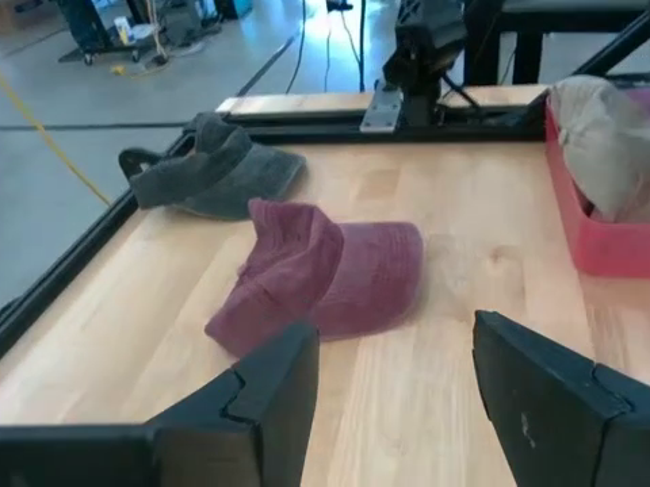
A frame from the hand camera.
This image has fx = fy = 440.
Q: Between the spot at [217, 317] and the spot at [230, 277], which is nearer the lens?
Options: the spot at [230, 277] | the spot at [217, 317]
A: the spot at [217, 317]
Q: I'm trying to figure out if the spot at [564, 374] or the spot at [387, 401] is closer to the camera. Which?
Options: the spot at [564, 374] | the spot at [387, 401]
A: the spot at [564, 374]
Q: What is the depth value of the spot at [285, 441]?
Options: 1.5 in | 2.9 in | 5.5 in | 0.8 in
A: 2.9 in
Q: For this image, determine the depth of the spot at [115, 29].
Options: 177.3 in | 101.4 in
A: 177.3 in
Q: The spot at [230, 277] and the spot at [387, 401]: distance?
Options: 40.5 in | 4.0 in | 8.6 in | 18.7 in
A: 8.6 in
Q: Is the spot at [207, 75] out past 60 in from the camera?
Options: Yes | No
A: Yes
